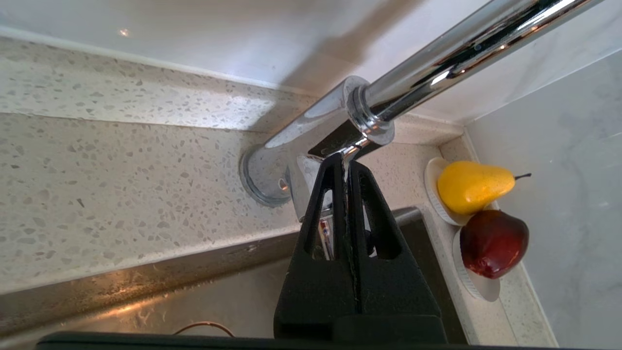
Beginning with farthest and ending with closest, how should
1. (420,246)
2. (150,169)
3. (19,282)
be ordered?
(420,246)
(150,169)
(19,282)

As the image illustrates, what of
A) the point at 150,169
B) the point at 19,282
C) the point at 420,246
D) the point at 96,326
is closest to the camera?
the point at 19,282

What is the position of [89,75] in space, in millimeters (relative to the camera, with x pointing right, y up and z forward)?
(-104, 49, 147)

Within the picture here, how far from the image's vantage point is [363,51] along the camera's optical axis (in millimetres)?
219

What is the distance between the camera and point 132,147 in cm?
18.6

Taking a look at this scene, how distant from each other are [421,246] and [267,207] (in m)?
0.265

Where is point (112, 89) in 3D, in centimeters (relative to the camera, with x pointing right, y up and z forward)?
(-10.1, 4.6, 15.9)

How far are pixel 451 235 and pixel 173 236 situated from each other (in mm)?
357

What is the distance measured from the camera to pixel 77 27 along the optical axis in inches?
5.36

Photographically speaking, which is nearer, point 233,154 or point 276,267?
point 233,154

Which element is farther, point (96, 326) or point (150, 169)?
point (96, 326)

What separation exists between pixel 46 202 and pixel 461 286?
0.419m

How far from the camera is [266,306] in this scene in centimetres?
43.4

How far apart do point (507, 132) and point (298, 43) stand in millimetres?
394

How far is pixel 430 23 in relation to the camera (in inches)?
8.33

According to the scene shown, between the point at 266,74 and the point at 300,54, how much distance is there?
0.087 ft

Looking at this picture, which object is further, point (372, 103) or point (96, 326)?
point (96, 326)

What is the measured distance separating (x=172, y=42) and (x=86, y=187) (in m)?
0.087

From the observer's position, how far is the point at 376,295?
0.080 meters

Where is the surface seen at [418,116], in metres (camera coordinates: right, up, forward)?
(0.131, 0.078, 0.389)

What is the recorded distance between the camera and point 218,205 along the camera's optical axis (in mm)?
211

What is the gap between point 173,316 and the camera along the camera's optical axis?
1.152 ft

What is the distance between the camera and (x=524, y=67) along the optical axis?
347 mm
